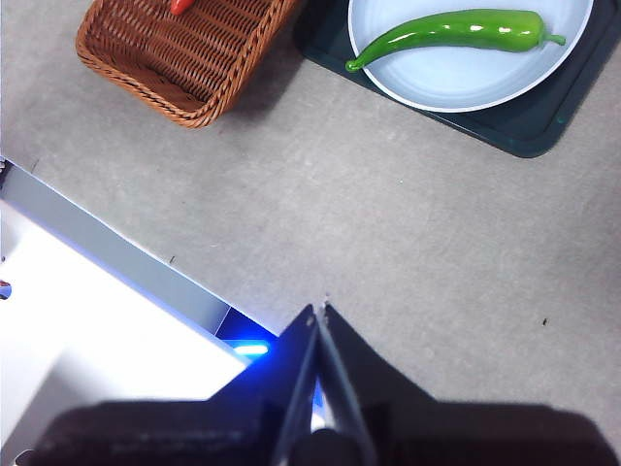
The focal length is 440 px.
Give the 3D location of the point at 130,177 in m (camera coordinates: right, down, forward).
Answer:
(-0.206, -0.060, 0.482)

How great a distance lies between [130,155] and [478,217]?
369 millimetres

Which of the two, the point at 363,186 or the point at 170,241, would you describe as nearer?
the point at 363,186

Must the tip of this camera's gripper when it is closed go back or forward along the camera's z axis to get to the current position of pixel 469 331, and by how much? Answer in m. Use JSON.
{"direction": "forward", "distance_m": 0.231}

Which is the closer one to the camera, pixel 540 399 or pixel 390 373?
pixel 390 373

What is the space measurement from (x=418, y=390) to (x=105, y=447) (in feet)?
0.18

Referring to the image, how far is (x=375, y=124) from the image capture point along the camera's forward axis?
41.4 centimetres

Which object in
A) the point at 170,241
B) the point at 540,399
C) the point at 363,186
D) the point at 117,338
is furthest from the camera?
the point at 117,338

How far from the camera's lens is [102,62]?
17.33 inches

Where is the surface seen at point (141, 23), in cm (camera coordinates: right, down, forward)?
(-19.9, -23.4, 49.4)

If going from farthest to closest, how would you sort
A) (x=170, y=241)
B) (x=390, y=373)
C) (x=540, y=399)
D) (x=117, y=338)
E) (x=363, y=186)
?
(x=117, y=338) > (x=170, y=241) > (x=363, y=186) > (x=540, y=399) > (x=390, y=373)

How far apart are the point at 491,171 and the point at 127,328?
1.338 feet

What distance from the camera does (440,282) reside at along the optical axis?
1.237ft

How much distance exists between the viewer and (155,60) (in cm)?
49.0

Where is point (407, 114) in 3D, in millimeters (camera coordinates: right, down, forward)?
(82, -109, 407)

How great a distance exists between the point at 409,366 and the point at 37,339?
0.42 metres

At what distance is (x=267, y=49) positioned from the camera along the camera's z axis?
412 mm

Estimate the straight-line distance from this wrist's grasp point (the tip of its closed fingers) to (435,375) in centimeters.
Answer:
27.1

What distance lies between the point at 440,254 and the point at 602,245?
123mm

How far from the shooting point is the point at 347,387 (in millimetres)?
84

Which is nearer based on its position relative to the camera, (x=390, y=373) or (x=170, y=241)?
(x=390, y=373)

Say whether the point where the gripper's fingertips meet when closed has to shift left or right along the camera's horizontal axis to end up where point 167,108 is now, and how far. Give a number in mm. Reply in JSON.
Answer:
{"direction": "left", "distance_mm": 142}

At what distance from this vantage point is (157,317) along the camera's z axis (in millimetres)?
485

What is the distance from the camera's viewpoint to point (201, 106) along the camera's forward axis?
1.447 feet

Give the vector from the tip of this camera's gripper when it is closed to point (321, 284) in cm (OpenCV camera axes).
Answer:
(0.3, 2.4, 27.2)

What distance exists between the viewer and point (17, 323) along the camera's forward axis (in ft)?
1.68

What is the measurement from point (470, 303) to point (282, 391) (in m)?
0.32
